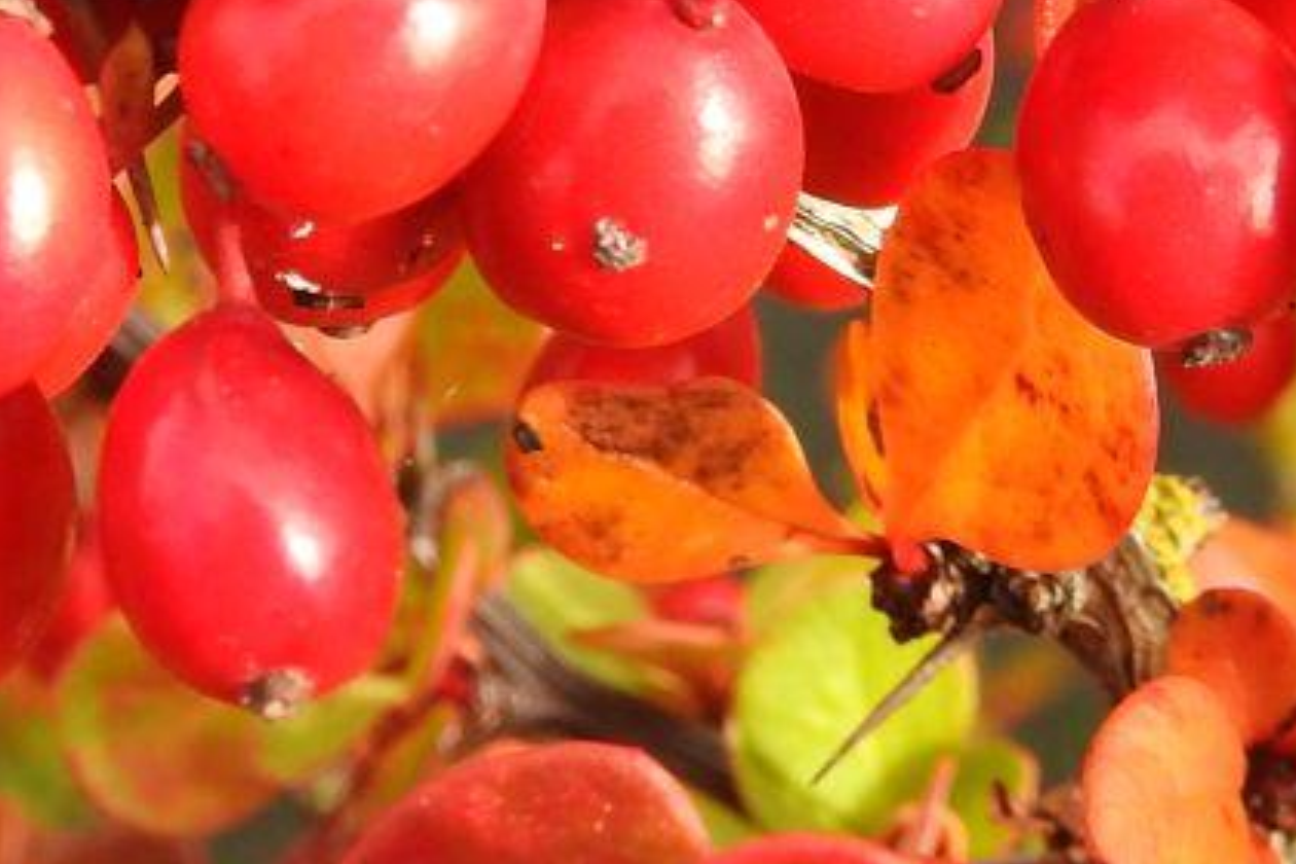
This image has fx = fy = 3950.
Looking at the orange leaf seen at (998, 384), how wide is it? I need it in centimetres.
0.7
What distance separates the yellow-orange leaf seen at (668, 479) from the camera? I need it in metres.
0.105
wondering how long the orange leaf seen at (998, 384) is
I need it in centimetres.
1.1
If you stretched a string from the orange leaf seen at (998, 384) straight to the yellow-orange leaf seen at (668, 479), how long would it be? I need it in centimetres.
1.0
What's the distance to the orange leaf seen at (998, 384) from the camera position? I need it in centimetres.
10.2
